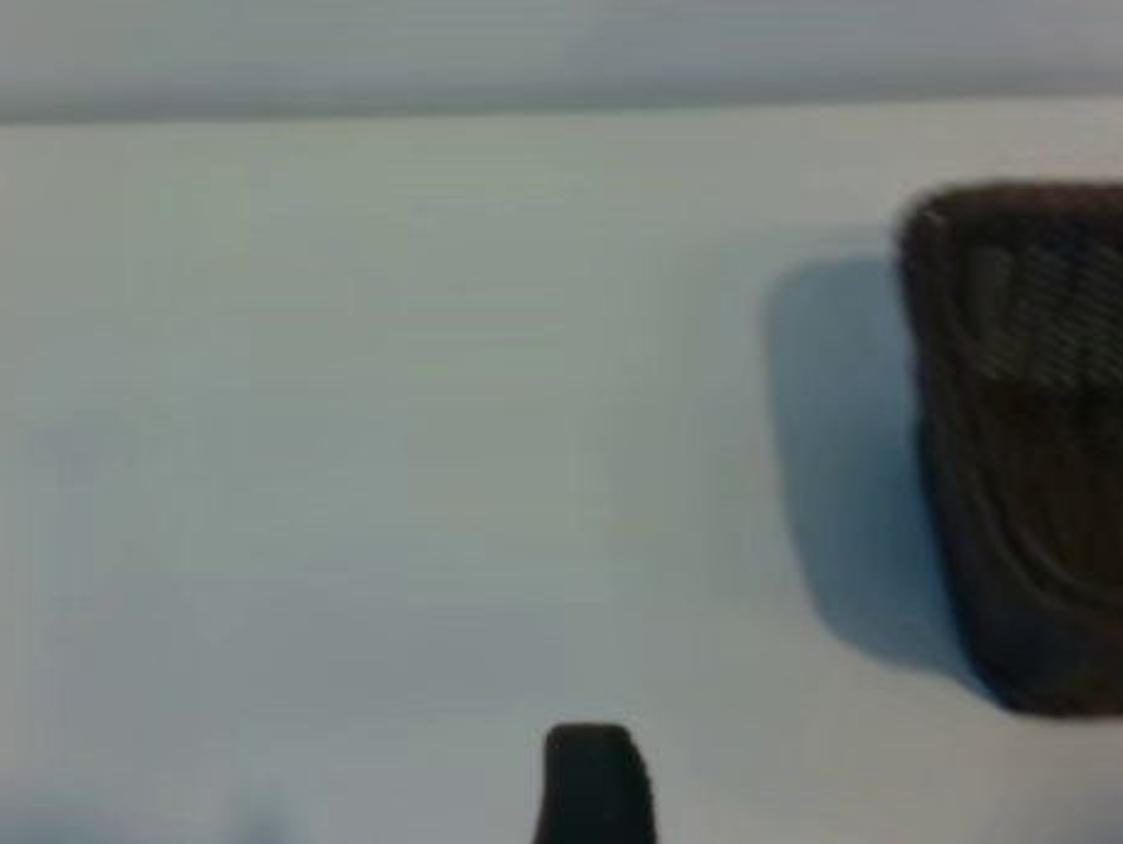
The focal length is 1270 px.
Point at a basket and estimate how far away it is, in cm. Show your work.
Position in the image: (1070, 442)
Endpoints: (1044, 185), (1044, 715)
Apparent span = 715 − 185 = 530 px
True span ≈ 19.8 cm
Distance = focal length × true span ÷ apparent span = 1270 × 19.8 ÷ 530 = 47.4 cm
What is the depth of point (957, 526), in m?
0.437
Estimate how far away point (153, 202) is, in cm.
58.2
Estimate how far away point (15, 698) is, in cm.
44.1
